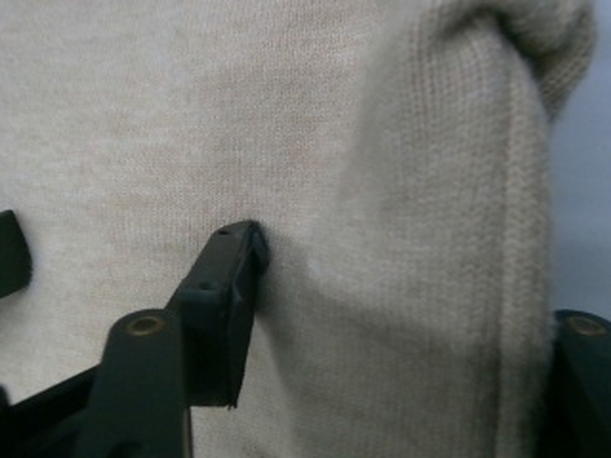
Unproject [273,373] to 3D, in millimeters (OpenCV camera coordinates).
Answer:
(-7, 30, 87)

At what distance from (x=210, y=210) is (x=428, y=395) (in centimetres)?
6.0

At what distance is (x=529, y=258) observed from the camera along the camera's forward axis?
2.38 inches

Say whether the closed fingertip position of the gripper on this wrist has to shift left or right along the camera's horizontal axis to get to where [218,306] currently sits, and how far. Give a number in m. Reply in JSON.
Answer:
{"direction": "left", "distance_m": 0.023}

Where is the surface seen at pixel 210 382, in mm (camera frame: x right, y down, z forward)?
(-16, 26, 69)

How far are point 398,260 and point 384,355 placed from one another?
17 millimetres

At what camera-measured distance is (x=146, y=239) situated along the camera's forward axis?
0.101 metres

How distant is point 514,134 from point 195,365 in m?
0.062

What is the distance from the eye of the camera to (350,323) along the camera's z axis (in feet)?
0.244

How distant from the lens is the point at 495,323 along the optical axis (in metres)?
0.062

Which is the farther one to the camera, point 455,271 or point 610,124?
point 610,124

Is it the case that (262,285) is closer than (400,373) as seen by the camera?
No

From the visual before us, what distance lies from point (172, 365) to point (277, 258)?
0.117 feet

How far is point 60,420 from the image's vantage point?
6.0cm

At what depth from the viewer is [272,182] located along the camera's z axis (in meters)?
0.091

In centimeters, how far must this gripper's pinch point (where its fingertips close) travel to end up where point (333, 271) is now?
3.5

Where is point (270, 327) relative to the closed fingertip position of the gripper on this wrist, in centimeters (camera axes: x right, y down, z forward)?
(-1.7, 1.4, -2.4)

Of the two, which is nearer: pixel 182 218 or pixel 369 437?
pixel 369 437

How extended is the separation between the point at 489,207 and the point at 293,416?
5.6 cm

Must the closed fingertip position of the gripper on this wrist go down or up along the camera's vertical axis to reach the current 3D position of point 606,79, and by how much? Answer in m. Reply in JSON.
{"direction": "up", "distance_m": 0.045}

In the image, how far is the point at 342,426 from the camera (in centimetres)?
7.7

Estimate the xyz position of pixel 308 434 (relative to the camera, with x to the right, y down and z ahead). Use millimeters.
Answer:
(1, 40, 81)

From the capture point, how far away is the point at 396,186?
0.230ft

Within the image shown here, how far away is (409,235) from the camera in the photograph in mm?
68
